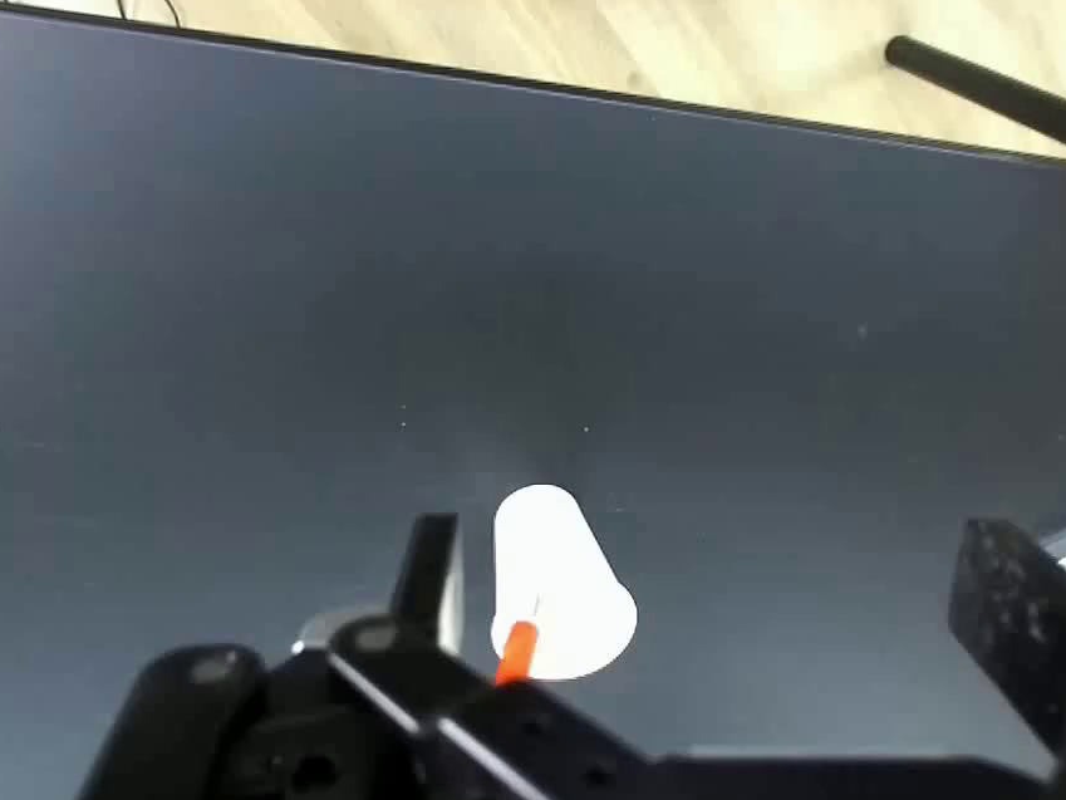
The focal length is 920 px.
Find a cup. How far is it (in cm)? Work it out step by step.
Pixel: (555, 555)
Opposite edges: (563, 490), (563, 680)
Size in the image = 680 - 490 = 190 px
Physical size ≈ 12.7 cm
Distance = focal length · physical size / size in the image = 920 · 12.7 / 190 = 61.5 cm
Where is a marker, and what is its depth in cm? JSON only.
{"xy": [517, 653], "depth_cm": 55.9}
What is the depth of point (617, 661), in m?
0.75
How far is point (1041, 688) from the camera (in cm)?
13.4
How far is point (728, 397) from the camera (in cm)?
62.2
